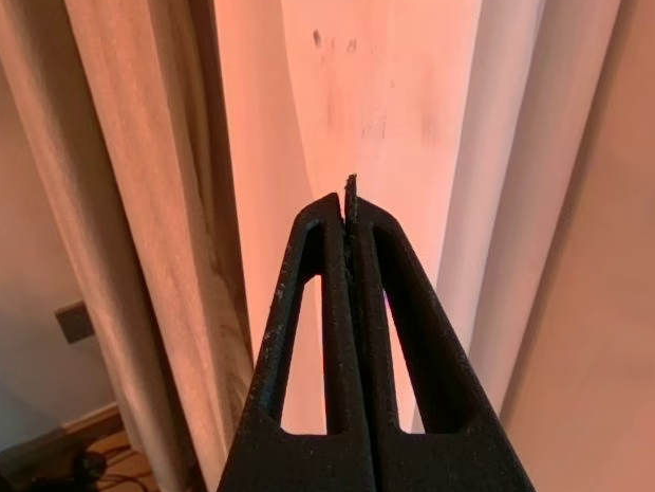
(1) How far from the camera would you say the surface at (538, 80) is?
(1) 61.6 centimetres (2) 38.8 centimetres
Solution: 2
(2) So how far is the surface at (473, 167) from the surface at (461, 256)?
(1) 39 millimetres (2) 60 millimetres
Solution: 2
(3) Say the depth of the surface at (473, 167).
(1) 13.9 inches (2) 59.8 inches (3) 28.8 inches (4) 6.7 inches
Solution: 1
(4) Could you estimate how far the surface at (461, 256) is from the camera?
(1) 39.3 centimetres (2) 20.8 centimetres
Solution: 1
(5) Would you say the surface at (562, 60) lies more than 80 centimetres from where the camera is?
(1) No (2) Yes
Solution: 1
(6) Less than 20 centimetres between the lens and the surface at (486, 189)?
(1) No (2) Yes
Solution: 1
